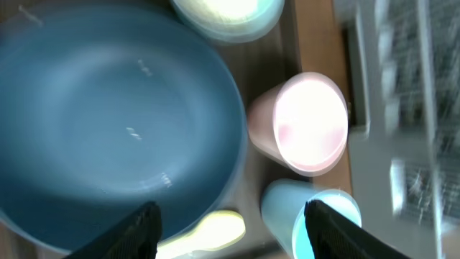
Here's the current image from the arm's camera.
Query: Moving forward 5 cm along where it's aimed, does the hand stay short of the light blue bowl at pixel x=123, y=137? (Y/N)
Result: Y.
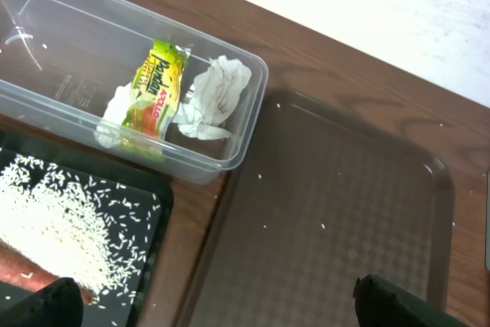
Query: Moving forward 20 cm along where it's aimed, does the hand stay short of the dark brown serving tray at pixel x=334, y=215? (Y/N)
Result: Y.
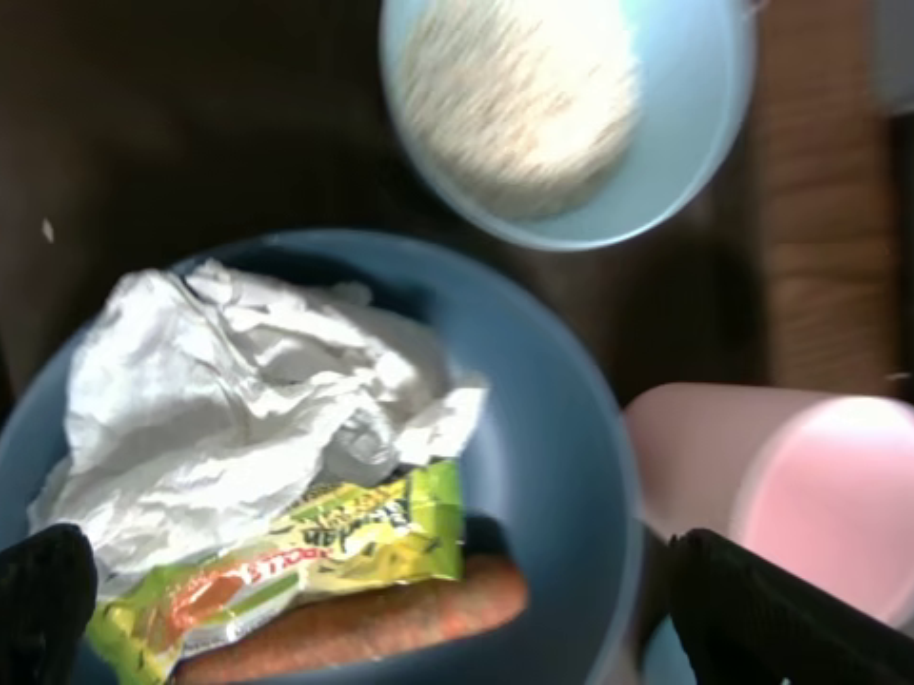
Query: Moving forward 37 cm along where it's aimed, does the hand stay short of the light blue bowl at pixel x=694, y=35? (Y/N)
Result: N.
